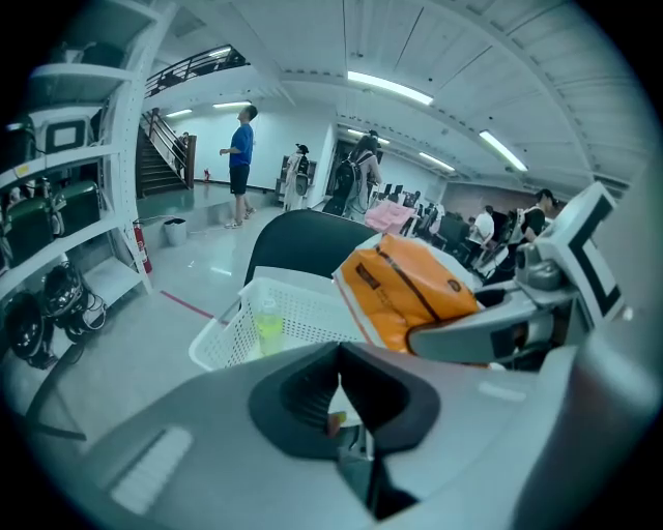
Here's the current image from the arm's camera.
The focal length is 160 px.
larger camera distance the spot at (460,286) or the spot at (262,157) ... The spot at (262,157).
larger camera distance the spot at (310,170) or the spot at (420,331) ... The spot at (310,170).
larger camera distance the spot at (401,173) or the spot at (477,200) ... The spot at (401,173).
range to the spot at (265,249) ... 0.43 metres.
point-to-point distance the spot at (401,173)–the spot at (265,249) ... 5.75 metres.
